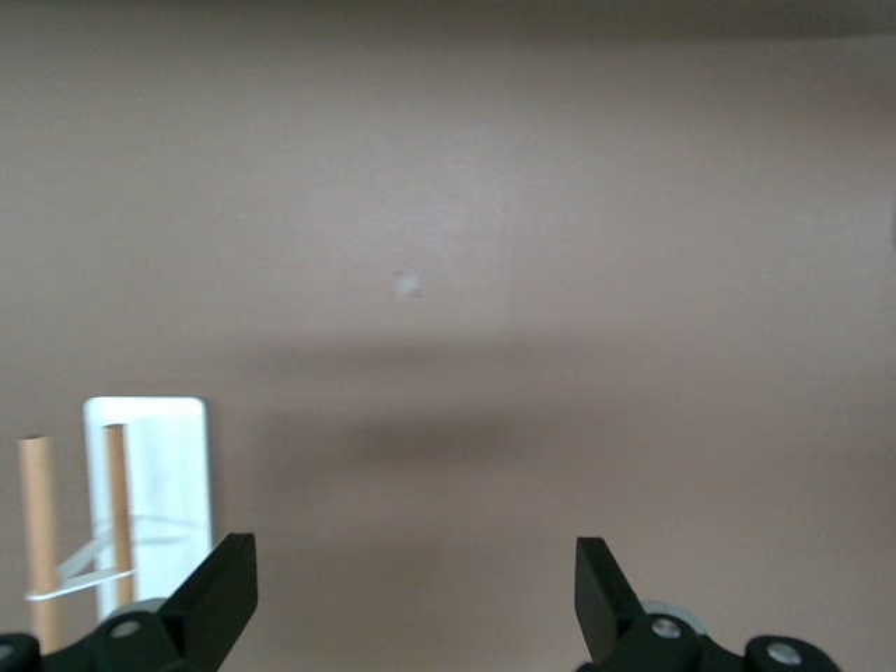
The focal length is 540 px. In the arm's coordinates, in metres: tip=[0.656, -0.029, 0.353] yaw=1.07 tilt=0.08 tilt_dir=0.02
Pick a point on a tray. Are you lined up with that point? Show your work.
Tray: pixel (171, 476)
Spot straight below the gripper: (425, 347)
Gap right in the picture ≈ -0.249 m
Gap up in the picture ≈ -0.117 m
Picture right, in the arm's axes = (cos(yaw), sin(yaw)) = (cos(1.07), sin(1.07)) = (0.480, 0.877)
Picture up, in the arm's axes = (-sin(yaw), cos(yaw)) = (-0.877, 0.480)
Move = gap right × picture right + gap up × picture up = -0.249 × (0.480, 0.877) + (-0.117) × (-0.877, 0.480) = (-0.017, -0.275) m
New position = tip + move = (0.656, -0.029) + (-0.017, -0.275) = (0.639, -0.304) m
Length of the move = √((-0.017)² + (-0.275)²) = 0.276 m
Lined up (within 0.02 m)? 0.276 ≥ 0.02, so no
